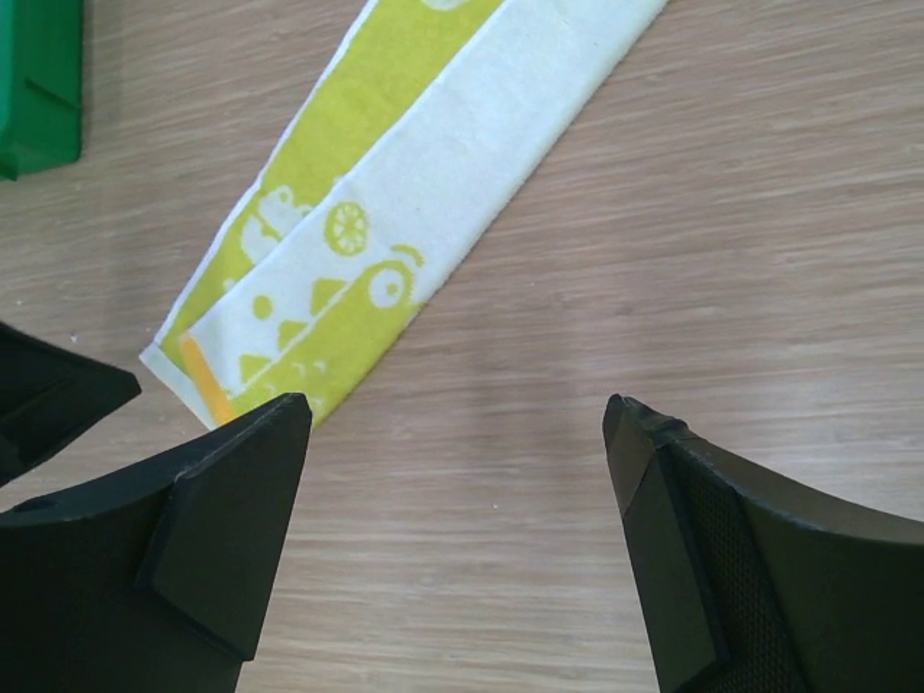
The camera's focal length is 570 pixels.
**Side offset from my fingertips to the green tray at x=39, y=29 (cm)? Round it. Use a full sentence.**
The arm's lateral step to align the jaws with the green tray is 29 cm to the left.

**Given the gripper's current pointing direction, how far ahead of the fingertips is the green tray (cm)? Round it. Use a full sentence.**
The gripper's remaining advance to be level with the green tray is 32 cm.

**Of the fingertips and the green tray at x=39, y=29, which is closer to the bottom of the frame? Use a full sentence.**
The fingertips are nearer the bottom of the frame than the green tray at x=39, y=29.

